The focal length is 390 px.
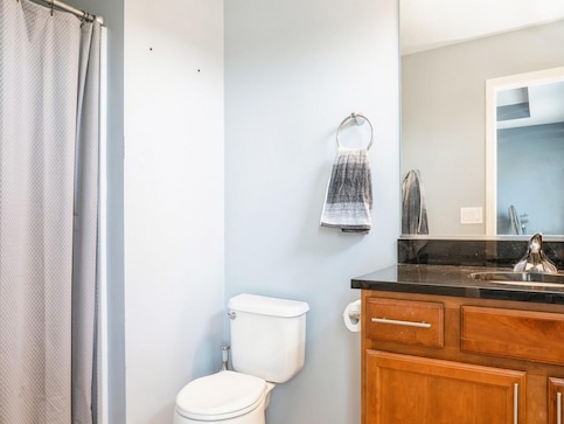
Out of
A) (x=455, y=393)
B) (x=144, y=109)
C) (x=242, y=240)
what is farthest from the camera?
(x=242, y=240)

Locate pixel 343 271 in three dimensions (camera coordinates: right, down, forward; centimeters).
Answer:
(29, 28, 180)

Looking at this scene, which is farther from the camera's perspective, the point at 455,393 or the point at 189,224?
the point at 189,224

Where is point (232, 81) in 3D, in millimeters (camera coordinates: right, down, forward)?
(-263, -699, 2153)

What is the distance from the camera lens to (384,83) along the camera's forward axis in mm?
1739

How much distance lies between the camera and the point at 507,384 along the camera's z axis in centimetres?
100

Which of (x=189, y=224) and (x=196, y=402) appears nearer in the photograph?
(x=196, y=402)

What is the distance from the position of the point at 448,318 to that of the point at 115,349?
1317 mm

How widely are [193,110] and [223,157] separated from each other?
0.98 feet

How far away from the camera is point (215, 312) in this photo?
2.08m

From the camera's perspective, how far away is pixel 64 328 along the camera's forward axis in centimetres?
152

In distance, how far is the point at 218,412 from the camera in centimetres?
133

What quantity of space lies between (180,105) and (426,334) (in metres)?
1.48

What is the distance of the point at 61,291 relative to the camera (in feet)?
5.00

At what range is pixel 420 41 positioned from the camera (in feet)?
5.56

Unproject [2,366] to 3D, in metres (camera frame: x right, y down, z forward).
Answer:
(-0.96, 0.53, 1.34)

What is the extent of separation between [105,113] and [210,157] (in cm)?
55

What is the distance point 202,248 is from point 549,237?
4.93 feet

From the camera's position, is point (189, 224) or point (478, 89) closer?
point (478, 89)

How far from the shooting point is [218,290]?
6.91 feet

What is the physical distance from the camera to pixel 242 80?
2.12 meters

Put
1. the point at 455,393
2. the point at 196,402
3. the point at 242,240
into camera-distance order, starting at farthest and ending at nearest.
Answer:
the point at 242,240 > the point at 196,402 > the point at 455,393

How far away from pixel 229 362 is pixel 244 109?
1.35 metres
